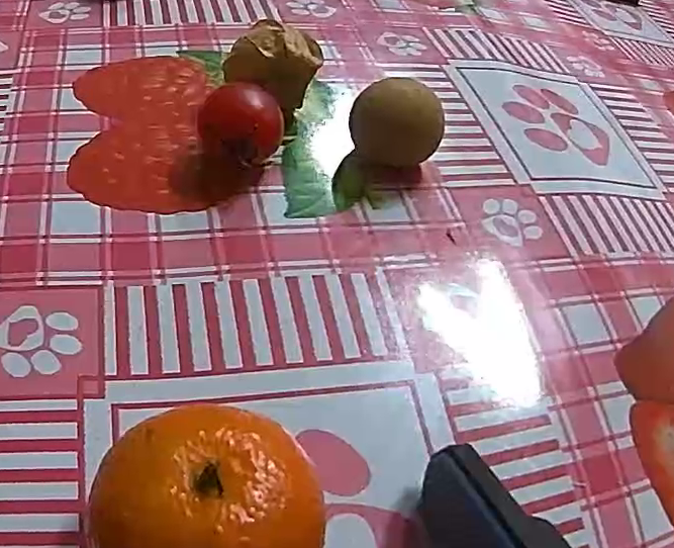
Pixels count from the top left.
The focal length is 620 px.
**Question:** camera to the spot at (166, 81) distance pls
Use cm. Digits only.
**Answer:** 18.5

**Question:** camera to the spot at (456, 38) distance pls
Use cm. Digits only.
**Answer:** 24.2

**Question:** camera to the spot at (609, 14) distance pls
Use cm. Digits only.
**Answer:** 31.8

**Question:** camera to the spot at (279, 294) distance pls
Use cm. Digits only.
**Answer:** 14.1

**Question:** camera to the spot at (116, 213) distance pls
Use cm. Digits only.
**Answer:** 14.6

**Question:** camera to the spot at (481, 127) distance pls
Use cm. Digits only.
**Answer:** 20.2

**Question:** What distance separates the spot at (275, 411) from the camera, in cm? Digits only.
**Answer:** 12.2

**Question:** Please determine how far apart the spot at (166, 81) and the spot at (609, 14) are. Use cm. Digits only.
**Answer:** 27.1

